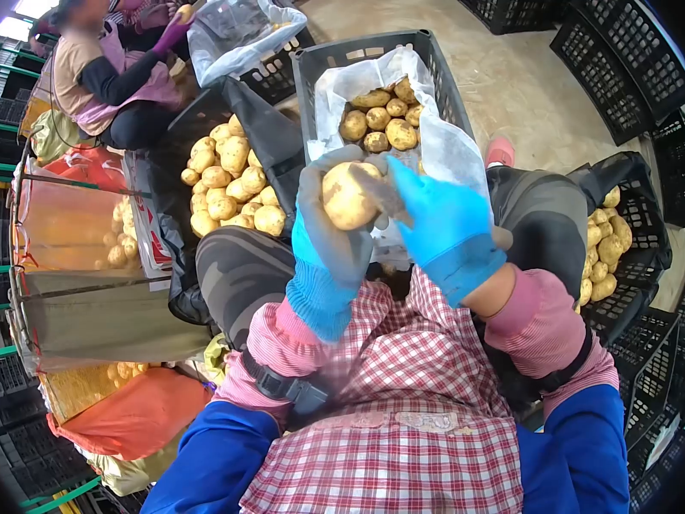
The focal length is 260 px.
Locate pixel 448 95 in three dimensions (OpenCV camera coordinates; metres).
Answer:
(0.226, -0.336, 0.445)

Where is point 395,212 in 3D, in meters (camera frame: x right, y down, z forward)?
(0.048, -0.040, 0.235)

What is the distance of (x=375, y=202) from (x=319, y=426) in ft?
0.728

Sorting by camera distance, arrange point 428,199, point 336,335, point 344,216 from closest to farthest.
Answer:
point 428,199 → point 344,216 → point 336,335

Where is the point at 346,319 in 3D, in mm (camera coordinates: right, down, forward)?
(4, 67, 277)

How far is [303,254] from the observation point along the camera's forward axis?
23.6cm

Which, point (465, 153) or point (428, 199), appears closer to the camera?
point (428, 199)

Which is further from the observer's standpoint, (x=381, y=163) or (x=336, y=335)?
(x=336, y=335)

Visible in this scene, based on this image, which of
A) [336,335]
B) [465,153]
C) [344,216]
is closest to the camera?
[344,216]

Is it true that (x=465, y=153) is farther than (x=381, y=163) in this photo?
Yes

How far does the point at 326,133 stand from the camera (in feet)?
1.694

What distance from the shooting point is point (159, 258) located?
55.9cm

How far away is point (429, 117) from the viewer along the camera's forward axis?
0.433m

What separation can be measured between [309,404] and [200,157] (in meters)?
0.660

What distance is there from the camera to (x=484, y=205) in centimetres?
21.2

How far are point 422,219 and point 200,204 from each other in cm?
65.3

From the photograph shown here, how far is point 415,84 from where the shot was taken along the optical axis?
0.439 m

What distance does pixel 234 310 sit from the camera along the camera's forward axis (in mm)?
324

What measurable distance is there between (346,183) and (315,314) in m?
0.124

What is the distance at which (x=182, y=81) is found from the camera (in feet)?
2.742

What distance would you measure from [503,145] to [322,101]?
536mm

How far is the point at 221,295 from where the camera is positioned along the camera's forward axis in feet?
1.049

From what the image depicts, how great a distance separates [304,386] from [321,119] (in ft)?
1.669
